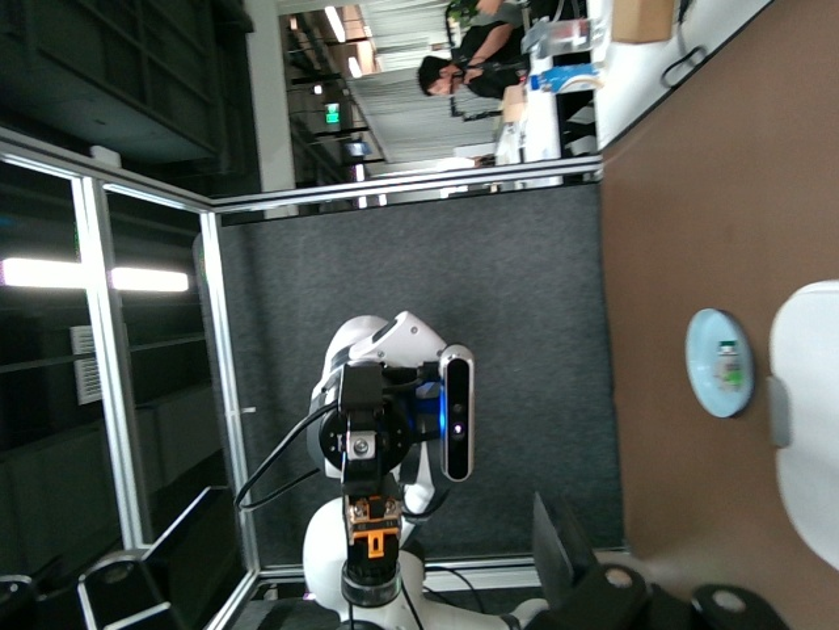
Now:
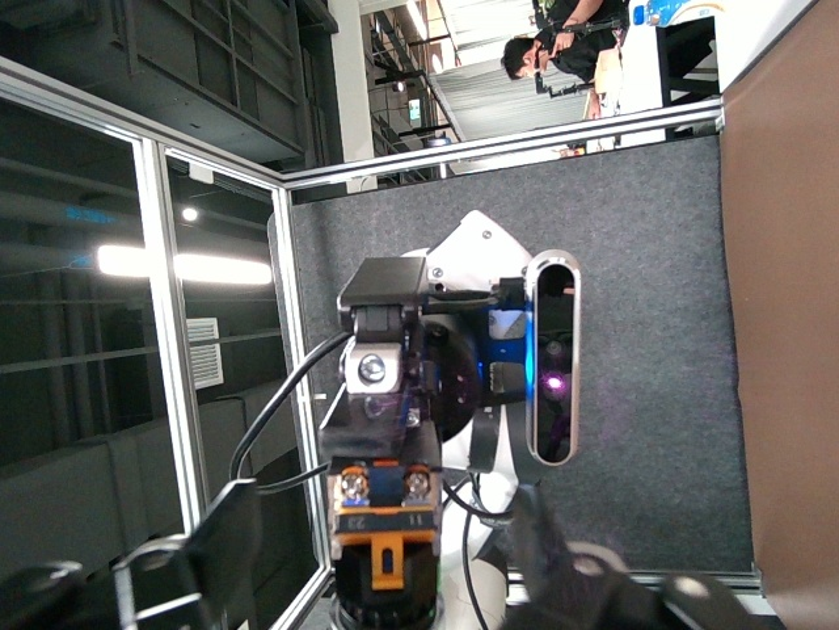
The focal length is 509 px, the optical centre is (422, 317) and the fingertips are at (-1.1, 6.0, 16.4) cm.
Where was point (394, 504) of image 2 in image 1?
[380, 517]
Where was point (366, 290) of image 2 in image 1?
[354, 399]
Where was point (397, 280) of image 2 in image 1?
[369, 390]
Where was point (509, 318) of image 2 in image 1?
[428, 385]
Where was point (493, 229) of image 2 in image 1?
[418, 324]
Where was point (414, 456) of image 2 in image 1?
[387, 492]
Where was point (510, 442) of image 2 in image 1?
[429, 464]
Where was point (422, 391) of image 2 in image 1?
[384, 451]
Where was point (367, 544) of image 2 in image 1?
[366, 536]
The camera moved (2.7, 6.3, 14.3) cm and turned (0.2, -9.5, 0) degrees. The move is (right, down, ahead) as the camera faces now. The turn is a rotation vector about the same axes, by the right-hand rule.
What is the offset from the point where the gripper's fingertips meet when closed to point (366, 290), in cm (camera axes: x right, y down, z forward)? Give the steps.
Match in image 1: (354, 399)
Lens distortion: small
With the camera's turn undone = (354, 399) rotated by (-0.2, 9.5, 0) degrees = (439, 400)
Disparity in y = 400 - 290 = 110 px
Pixels from centre = 400 - 317 = 83 px
Depth = (focal length × move down - pixels from centre × move ahead) / disparity = (509 × 6.3 - 83 × 14.3) / 110 = (3206.7 - 1186.9) / 110 = 2019.8 / 110 = 18.4 cm
Right of the camera = (x - centre x) × depth / focal length = (366 - 422) × 18.4 / 509 = -2.0 cm
Down from the camera = (y - centre y) × depth / focal length = (290 - 317) × 18.4 / 509 = -1.0 cm
From the fingertips = (right, down, depth) - fingertips = (-2.0, -1.0, 18.4) - (-1.1, 6.0, 16.4) = (-0.9, -7.0, 2.0) cm
Between the fingers? no
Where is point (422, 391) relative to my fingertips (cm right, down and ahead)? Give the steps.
Match in image 1: (384, 451)
Lens distortion: small
With the camera's turn undone = (384, 451) rotated by (-0.2, 9.5, 0) degrees = (469, 453)
Disparity in y = 453 - 391 = 62 px
Pixels from centre = 453 - 317 = 136 px
Depth = (focal length × move down - pixels from centre × move ahead) / disparity = (509 × 6.3 - 136 × 14.3) / 62 = (3206.7 - 1944.8) / 62 = 1261.9 / 62 = 20.4 cm
Right of the camera = (x - centre x) × depth / focal length = (422 - 422) × 20.4 / 509 = 0.0 cm
Down from the camera = (y - centre y) × depth / focal length = (391 - 317) × 20.4 / 509 = 3.0 cm
From the fingertips = (right, down, depth) - fingertips = (0.0, 3.0, 20.4) - (-1.1, 6.0, 16.4) = (1.1, -3.0, 4.0) cm
Between the fingers? no
